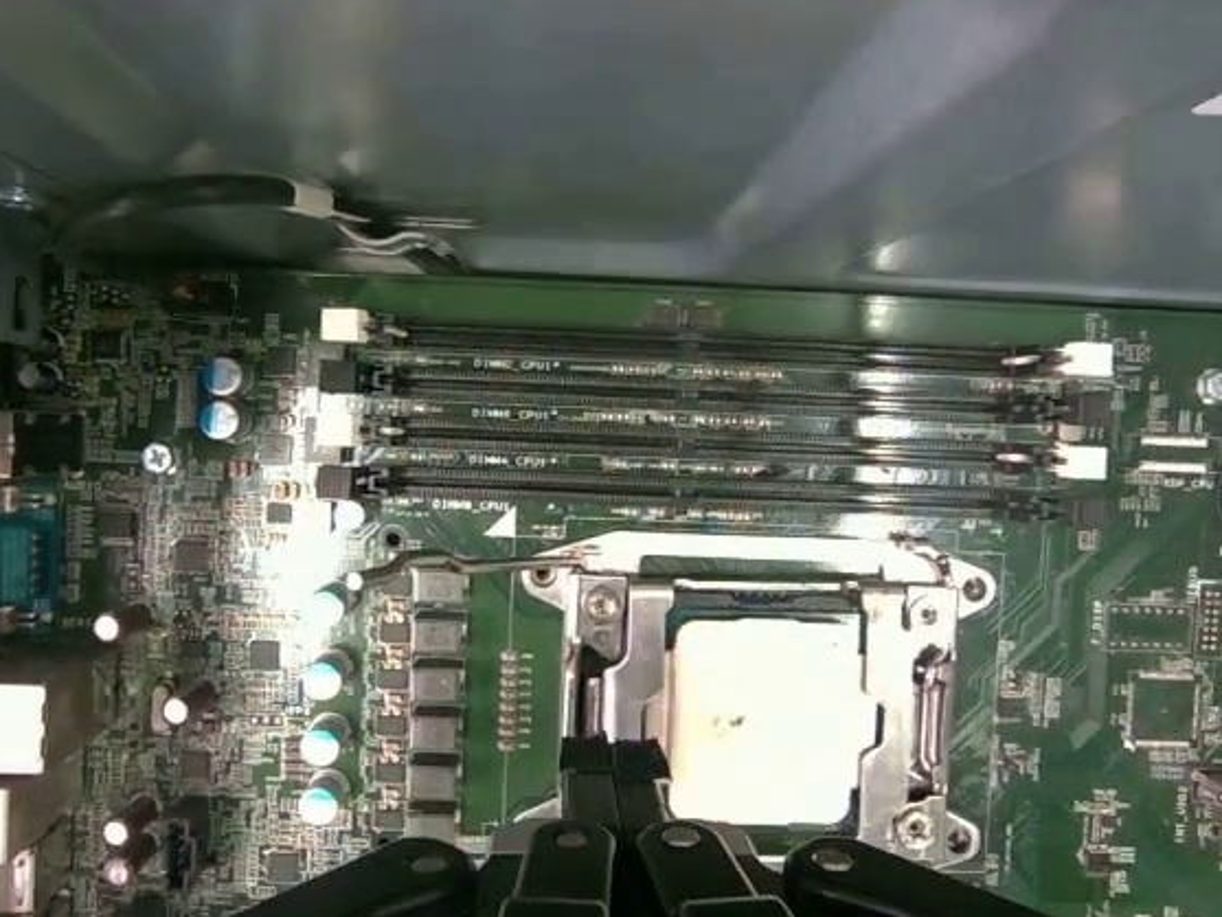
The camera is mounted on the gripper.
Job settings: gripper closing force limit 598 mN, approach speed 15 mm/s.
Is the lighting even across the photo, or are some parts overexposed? The lighting is uneven, with bright glare washing out some of the shiny parts.
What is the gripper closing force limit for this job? 598 mN
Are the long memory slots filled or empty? The memory slots look empty.
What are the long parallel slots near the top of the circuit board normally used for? They hold memory modules for the computer.
Planning a pinch grasp: is the cpu at column 766, row 711 narrower than the 3 centimeters finger gap? no
